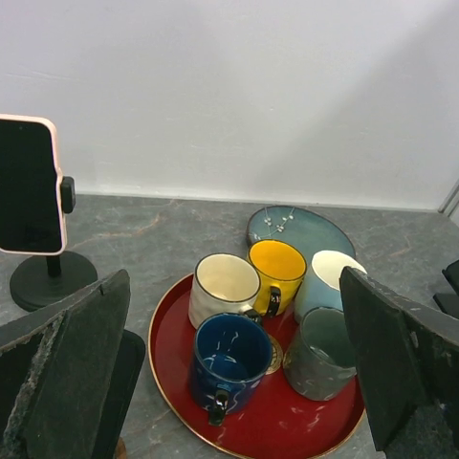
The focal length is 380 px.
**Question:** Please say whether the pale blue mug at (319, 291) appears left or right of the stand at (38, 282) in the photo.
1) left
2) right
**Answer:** 2

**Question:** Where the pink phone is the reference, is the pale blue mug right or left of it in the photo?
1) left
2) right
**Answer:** 2

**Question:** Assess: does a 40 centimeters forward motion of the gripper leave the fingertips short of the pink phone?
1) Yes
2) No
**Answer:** 2

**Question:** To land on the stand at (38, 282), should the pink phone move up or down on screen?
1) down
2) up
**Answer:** 1

